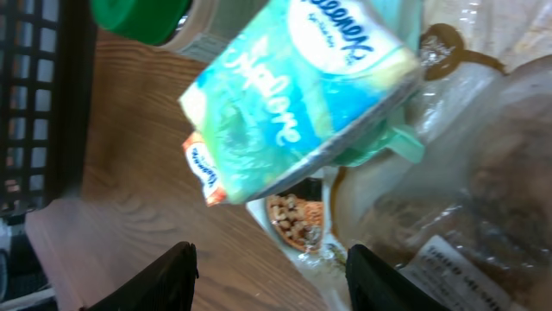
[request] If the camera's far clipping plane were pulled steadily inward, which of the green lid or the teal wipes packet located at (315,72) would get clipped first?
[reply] The green lid
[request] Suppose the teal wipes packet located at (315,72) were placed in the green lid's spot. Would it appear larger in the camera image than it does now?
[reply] No
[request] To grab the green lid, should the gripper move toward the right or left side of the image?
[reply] Left
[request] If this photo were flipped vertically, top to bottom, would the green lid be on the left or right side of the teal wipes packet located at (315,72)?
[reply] Left
